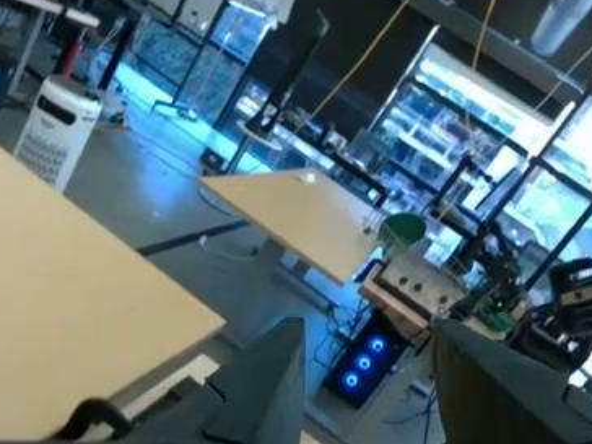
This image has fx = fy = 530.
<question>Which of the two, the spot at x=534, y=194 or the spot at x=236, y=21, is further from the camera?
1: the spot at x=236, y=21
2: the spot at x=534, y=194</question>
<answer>1</answer>
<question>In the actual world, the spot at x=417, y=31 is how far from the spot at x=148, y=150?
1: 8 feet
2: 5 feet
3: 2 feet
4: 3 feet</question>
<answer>1</answer>
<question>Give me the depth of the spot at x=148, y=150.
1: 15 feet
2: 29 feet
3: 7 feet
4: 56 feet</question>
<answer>1</answer>
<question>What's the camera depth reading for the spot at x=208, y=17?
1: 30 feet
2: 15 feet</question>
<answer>2</answer>
